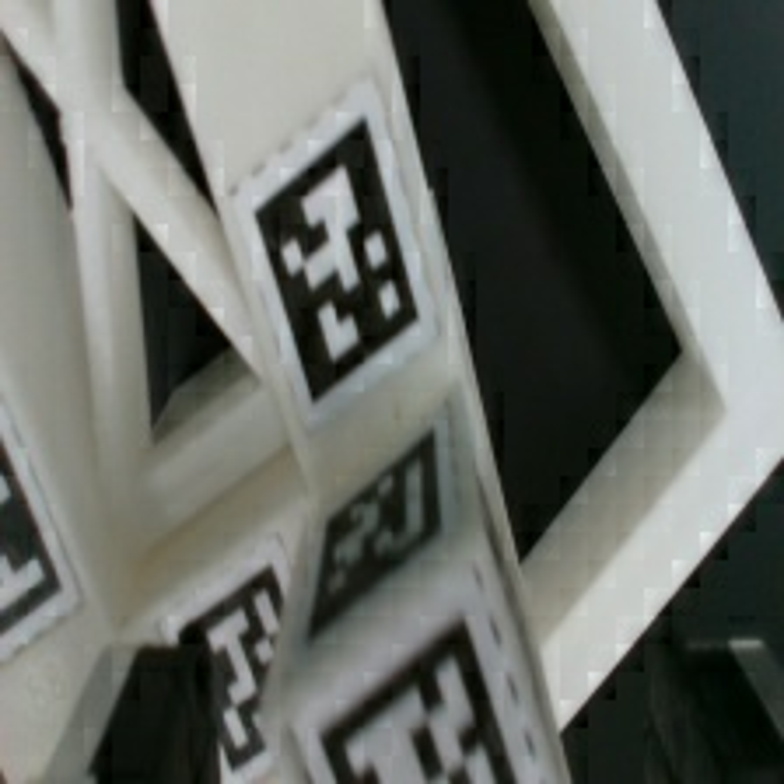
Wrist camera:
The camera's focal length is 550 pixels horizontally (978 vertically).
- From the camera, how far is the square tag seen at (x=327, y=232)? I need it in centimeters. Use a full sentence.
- From the viewpoint of this photo, the square tag seen at (x=327, y=232) is 8.6 cm away.
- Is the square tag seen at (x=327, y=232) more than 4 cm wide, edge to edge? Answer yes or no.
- no
